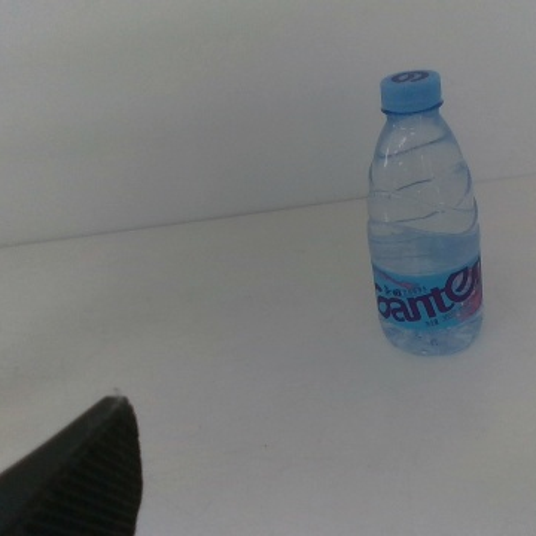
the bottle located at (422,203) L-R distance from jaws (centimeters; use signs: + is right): 5.6
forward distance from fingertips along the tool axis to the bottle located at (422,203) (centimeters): 25.8
